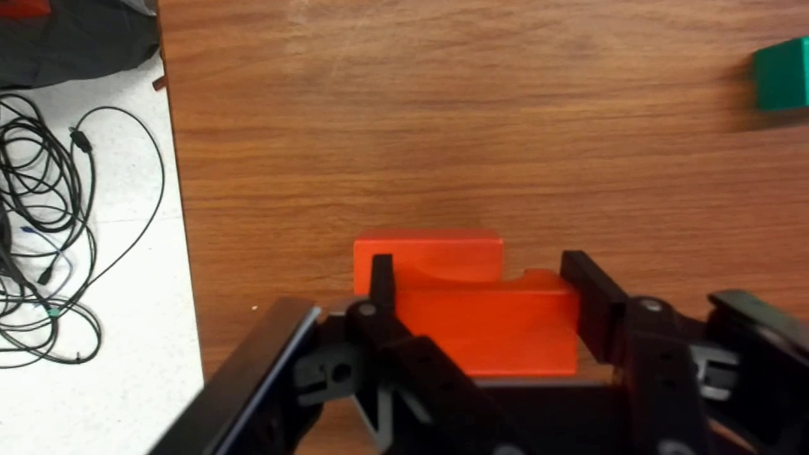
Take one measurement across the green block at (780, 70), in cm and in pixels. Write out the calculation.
Actual span ≈ 3.0 cm
Edge pixels: (780, 43), (780, 110)
Apparent span = 110 − 43 = 67 px
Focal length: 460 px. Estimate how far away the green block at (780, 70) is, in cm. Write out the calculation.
Depth = focal length × actual span / apparent span = 460 × 3.0 / 67 = 20.6 cm
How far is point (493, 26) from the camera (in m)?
0.236
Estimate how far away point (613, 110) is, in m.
0.238
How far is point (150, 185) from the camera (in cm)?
105.5
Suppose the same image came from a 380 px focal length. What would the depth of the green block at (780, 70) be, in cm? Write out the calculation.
Depth = focal length × actual span / apparent span = 380 × 3.0 / 67 = 17.0 cm
